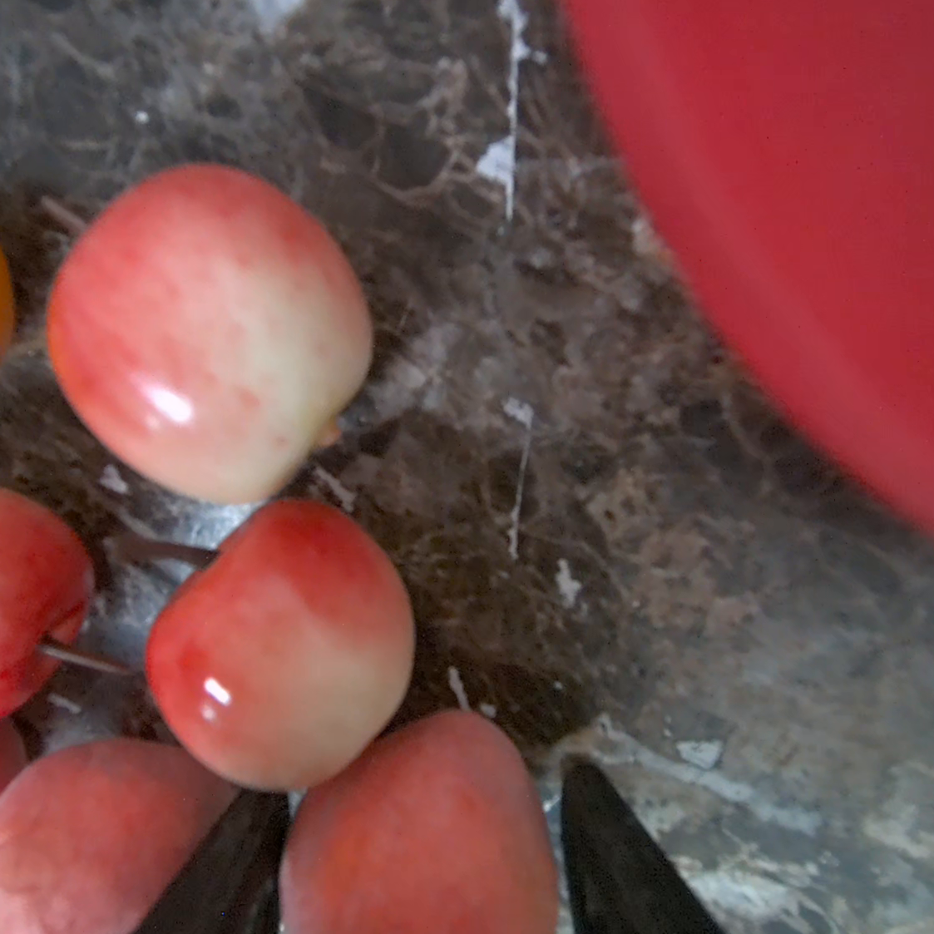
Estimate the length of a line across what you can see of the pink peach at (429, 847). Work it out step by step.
True size ≈ 3.7 cm
Edges: (287, 847), (551, 847)
Apparent size = 551 − 287 = 264 px
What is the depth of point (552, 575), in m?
0.091
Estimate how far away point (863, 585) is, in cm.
8.5
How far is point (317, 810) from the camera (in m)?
0.080
